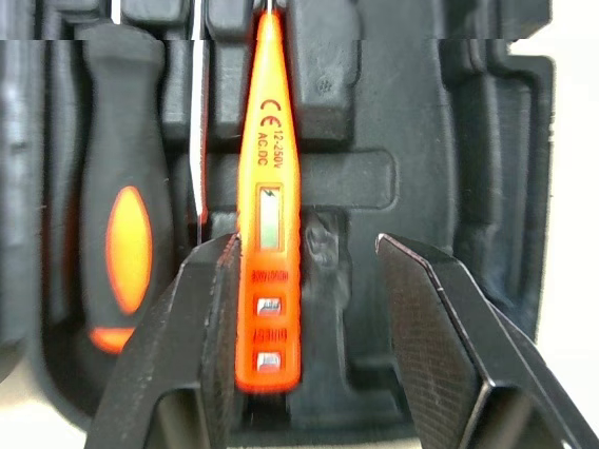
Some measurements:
[request] Camera distance of the surface at column 420, row 337? Answer in cm. Reply in plain English.
[reply] 7.7 centimetres from the camera.
[request] For this image, determine the depth of the surface at column 375, row 236. Answer in cm. Reply in plain English.
[reply] I'd estimate 13.1 centimetres.
[request] the depth at the surface at column 212, row 171? Answer in cm. Reply in plain English.
[reply] Estimated at 12.5 centimetres.
